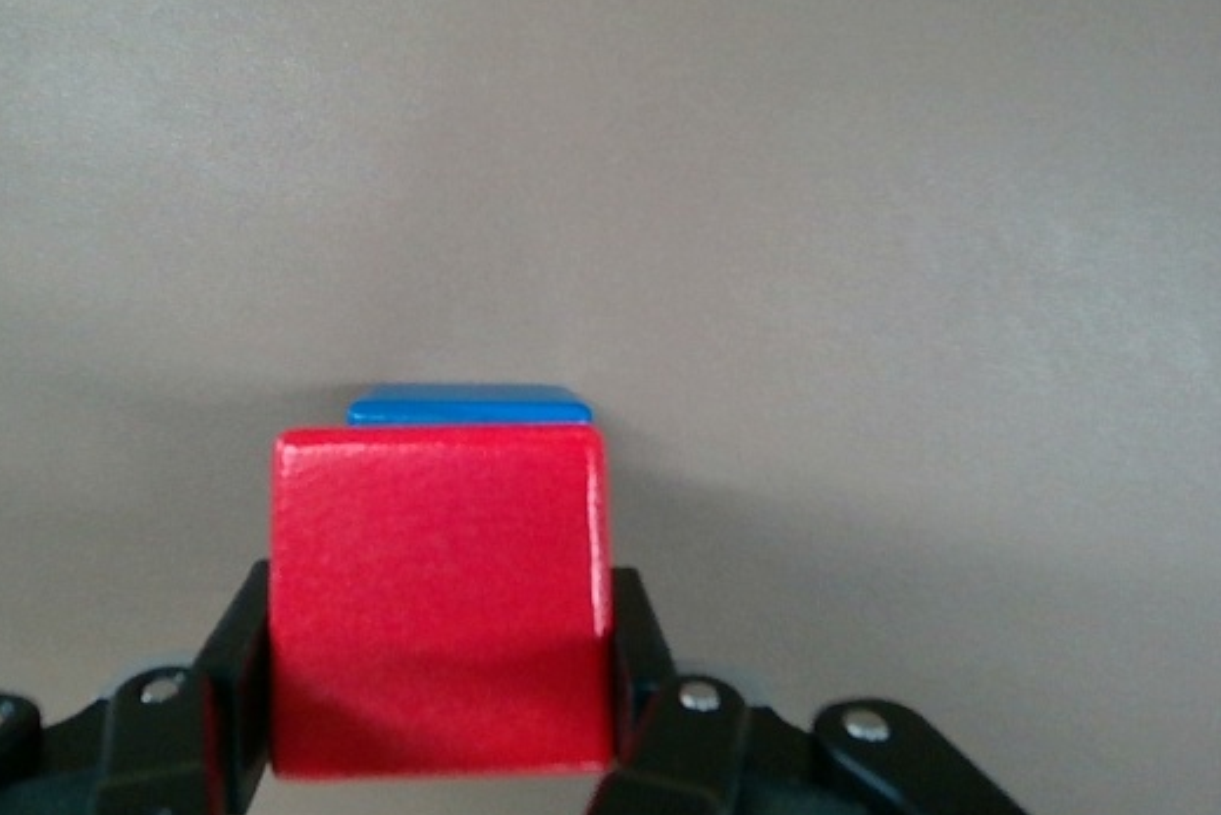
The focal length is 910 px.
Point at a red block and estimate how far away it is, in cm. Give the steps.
Location: (440, 553)
Edge pixels: (441, 428), (441, 773)
Size in the image = 773 - 428 = 345 px
Real size ≈ 5.1 cm
Distance from the camera = focal length · real size / size in the image = 910 · 5.1 / 345 = 13.5 cm
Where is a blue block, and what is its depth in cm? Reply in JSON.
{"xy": [397, 405], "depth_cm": 19.6}
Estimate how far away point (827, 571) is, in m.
0.231
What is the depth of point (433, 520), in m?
0.143
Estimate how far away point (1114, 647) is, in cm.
23.5
